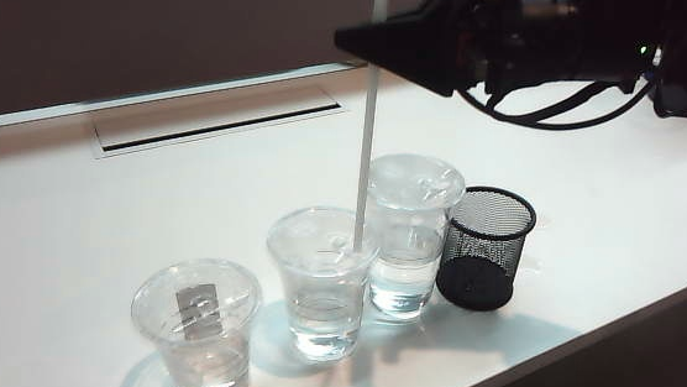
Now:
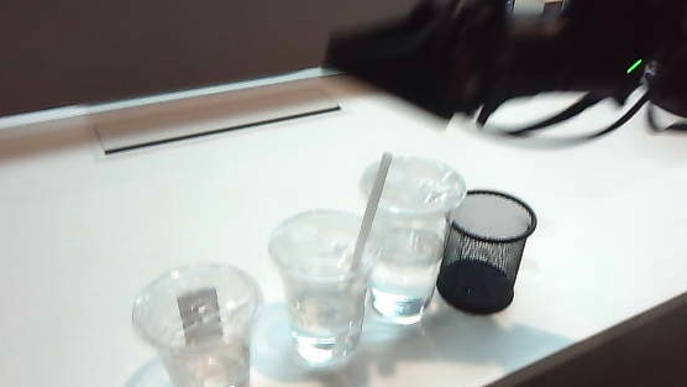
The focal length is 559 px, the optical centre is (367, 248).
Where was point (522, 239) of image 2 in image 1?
[521, 236]
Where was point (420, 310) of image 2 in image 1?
[419, 306]
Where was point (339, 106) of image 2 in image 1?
[337, 104]
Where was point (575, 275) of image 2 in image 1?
[573, 270]
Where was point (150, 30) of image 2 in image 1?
[148, 27]
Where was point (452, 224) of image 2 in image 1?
[452, 221]
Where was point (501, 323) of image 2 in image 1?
[501, 318]
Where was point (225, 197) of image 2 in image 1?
[224, 194]
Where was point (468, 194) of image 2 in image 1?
[467, 191]
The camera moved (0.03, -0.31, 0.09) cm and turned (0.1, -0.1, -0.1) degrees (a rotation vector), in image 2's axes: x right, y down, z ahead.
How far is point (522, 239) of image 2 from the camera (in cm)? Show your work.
Same point in image 1: (521, 236)
Lens distortion: small
Corrected for the turn = (521, 236) rotated by (-0.1, 0.1, 0.1) degrees = (522, 237)
Disparity in y = 237 - 239 = -2 px, too small to triangulate
Estimated depth ~ 53.8 cm
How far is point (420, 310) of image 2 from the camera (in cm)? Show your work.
Same point in image 1: (419, 306)
Lens distortion: small
Corrected for the turn = (419, 306) rotated by (-0.1, 0.1, 0.1) degrees = (420, 307)
Disparity in y = 307 - 310 = -3 px, too small to triangulate
Estimated depth ~ 57.1 cm
